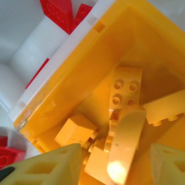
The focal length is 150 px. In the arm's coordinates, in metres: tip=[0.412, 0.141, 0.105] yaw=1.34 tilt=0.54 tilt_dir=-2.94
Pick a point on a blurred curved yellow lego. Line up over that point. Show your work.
Blurred curved yellow lego: at (126, 138)
Going straight down, the gripper lands at: (123, 139)
Error right in the image ≈ 0.002 m
Error up in the image ≈ 0.001 m
Image right, in the arm's axes = (cos(yaw), sin(yaw)) = (cos(1.34), sin(1.34)) = (0.229, 0.973)
Image up, in the arm's axes = (-sin(yaw), cos(yaw)) = (-0.973, 0.229)
Move = error right × image right + error up × image up = 0.002 × (0.229, 0.973) + 0.001 × (-0.973, 0.229) = (-0.001, 0.002) m
New position = tip + move = (0.412, 0.141) + (-0.001, 0.002) = (0.411, 0.143) m
Distance to move = √((-0.001)² + 0.002²) = 0.002 m
Lined up before the move (within 0.02 m)? 0.002 < 0.02, so yes
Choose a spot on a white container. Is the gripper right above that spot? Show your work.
White container: at (33, 49)
Going straight down, the gripper lands at: (123, 139)
Error right in the image ≈ -0.138 m
Error up in the image ≈ 0.102 m
Image right, in the arm's axes = (cos(yaw), sin(yaw)) = (cos(1.34), sin(1.34)) = (0.229, 0.973)
Image up, in the arm's axes = (-sin(yaw), cos(yaw)) = (-0.973, 0.229)
Move = error right × image right + error up × image up = -0.138 × (0.229, 0.973) + 0.102 × (-0.973, 0.229) = (-0.131, -0.111) m
New position = tip + move = (0.412, 0.141) + (-0.131, -0.111) = (0.281, 0.030) m
Distance to move = √((-0.131)² + (-0.111)²) = 0.172 m
Lined up (within 0.02 m)? 0.172 ≥ 0.02, so no
